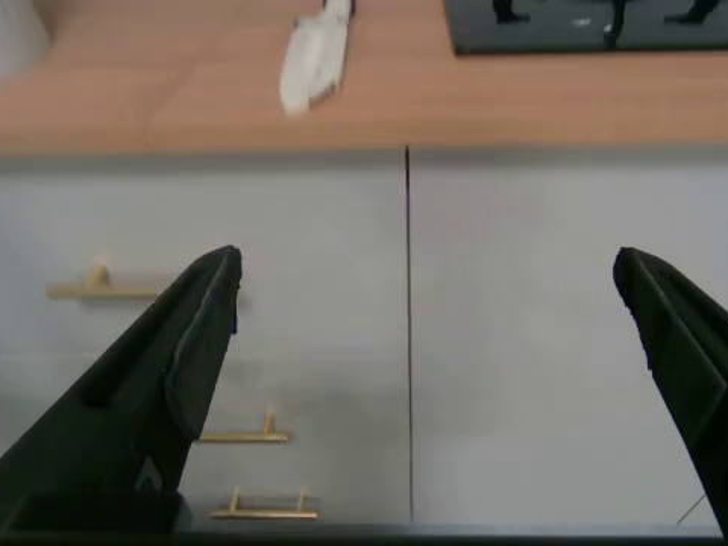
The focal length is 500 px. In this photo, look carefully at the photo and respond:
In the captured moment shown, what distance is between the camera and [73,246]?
361 millimetres

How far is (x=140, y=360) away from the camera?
0.285ft

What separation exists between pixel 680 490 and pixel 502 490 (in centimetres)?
24.9

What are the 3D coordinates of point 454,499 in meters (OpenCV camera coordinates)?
(0.128, 0.321, 0.690)

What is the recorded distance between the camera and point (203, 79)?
31.2 cm

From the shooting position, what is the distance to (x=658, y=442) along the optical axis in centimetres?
54.5

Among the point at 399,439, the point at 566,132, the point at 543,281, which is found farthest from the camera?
the point at 399,439

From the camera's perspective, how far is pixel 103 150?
282mm

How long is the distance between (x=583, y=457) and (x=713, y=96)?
45.9cm

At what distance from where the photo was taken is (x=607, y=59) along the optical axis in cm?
29.3

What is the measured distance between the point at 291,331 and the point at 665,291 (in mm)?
346

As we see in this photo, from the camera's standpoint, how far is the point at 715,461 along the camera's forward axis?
8.2cm

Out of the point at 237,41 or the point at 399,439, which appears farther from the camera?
the point at 399,439

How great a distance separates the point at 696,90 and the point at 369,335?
0.937 ft

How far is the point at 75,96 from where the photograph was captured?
1.000 feet

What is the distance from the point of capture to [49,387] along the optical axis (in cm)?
51.2

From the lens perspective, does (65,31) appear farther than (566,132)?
Yes

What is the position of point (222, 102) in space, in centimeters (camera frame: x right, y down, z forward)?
(-8.0, -9.7, 28.4)

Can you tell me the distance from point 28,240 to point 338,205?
0.736ft

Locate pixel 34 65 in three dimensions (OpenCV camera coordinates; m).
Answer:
(-0.226, -0.142, 0.350)

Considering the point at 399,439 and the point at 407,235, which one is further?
the point at 399,439

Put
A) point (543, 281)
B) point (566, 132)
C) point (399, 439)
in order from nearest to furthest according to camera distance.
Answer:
1. point (566, 132)
2. point (543, 281)
3. point (399, 439)

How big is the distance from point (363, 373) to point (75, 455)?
1.318 feet
